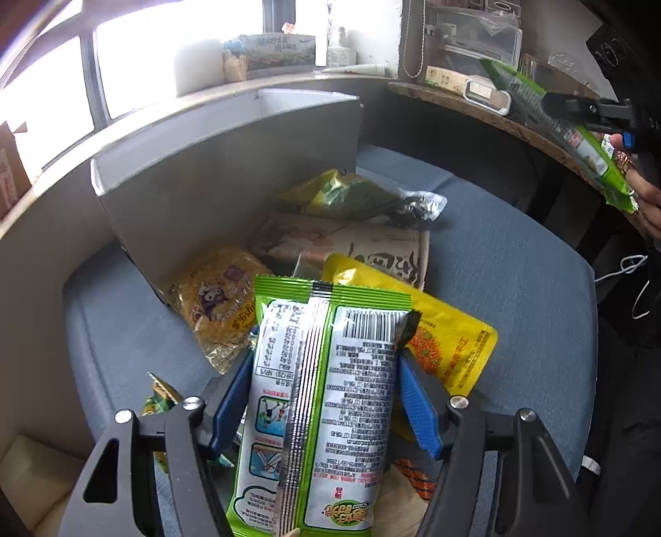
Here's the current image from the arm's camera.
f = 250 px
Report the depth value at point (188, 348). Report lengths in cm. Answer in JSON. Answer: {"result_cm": 17.7}
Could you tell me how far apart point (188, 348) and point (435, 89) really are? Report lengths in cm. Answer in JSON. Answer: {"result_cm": 85.6}
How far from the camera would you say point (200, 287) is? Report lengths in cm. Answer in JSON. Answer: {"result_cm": 18.5}
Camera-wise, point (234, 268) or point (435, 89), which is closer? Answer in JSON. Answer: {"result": "point (234, 268)"}
